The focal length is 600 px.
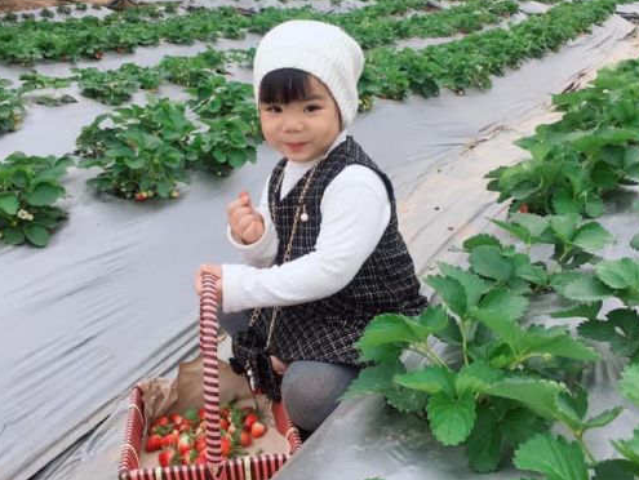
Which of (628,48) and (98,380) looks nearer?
(98,380)

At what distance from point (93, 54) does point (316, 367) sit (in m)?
6.12

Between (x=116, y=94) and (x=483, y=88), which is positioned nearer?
(x=116, y=94)

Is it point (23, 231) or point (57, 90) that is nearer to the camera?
point (23, 231)

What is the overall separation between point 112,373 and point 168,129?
168cm

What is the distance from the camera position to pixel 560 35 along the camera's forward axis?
848 centimetres

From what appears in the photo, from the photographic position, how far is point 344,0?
1350 cm

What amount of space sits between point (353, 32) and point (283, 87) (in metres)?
7.28

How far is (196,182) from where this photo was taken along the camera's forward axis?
11.6ft

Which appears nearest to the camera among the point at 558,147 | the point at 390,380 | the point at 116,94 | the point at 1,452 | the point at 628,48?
the point at 390,380

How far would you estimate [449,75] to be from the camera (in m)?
5.95

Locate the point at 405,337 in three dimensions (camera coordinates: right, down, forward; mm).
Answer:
(167, 187, 1170)

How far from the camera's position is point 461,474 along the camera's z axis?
3.53 feet

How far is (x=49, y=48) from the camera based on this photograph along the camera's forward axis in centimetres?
645

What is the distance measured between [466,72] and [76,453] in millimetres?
5182

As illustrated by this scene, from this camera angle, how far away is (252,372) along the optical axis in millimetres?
2000

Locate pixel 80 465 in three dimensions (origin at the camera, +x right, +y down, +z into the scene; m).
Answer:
(-0.78, 0.74, 2.01)

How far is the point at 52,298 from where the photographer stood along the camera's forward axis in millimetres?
2535

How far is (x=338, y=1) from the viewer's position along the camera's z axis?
522 inches

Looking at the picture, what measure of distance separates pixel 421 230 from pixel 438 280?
2.27m

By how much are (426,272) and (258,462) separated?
1729 mm

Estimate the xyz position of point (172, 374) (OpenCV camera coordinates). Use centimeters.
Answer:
(-60, 54, 246)

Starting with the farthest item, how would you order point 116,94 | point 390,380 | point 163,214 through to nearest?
point 116,94 → point 163,214 → point 390,380
